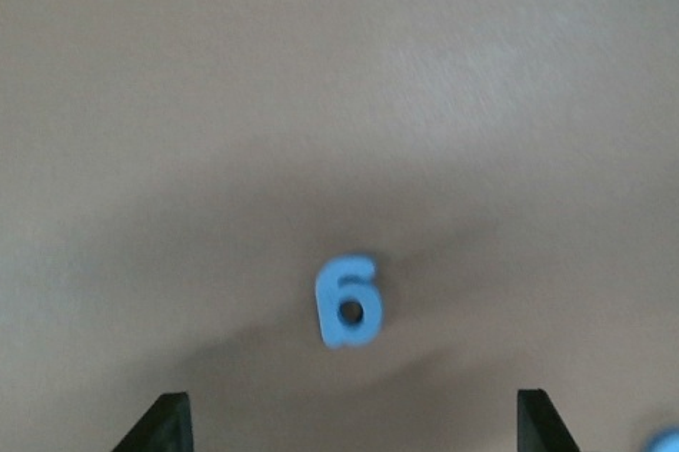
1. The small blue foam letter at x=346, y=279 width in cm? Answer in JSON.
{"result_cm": 2.2}
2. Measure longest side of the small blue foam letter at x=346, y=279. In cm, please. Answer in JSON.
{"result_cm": 3.2}
